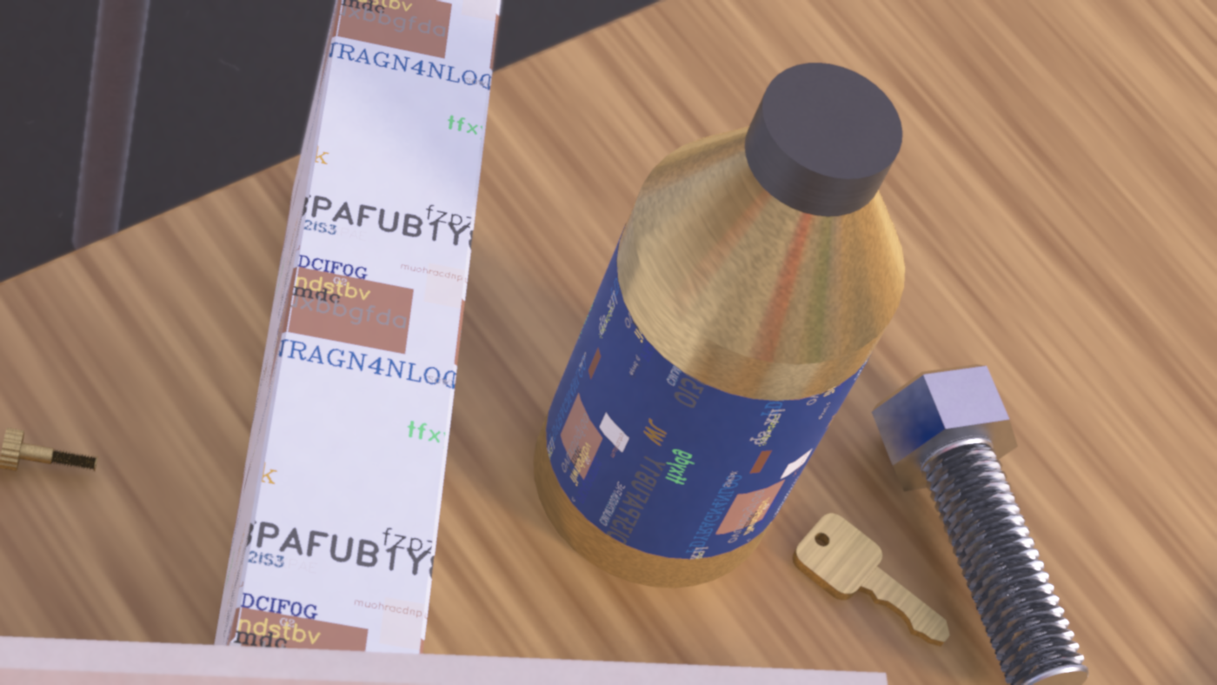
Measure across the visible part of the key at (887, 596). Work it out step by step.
Actual span ≈ 4.3 cm
Endpoints: (808, 533), (944, 641)
Apparent span = √((944 − 808)² + (641 − 533)²) = 174 px
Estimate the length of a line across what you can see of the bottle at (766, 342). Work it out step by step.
Actual span ≈ 6.0 cm
Endpoints: (613, 254), (850, 390)
Apparent span = √((850 − 613)² + (390 − 254)²) = 273 px
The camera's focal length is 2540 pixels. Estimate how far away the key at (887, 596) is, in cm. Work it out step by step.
Distance = focal length × actual span / apparent span = 2540 × 4.3 / 174 = 62.8 cm
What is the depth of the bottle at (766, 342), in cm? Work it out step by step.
Distance = focal length × actual span / apparent span = 2540 × 6.0 / 273 = 55.8 cm
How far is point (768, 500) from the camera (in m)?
0.594
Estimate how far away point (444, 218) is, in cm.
55.1
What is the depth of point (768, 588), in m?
0.625
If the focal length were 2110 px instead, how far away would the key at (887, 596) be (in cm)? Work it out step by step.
Distance = focal length × actual span / apparent span = 2110 × 4.3 / 174 = 52.1 cm
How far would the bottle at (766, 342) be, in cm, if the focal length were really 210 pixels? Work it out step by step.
Distance = focal length × actual span / apparent span = 210 × 6.0 / 273 = 4.6 cm
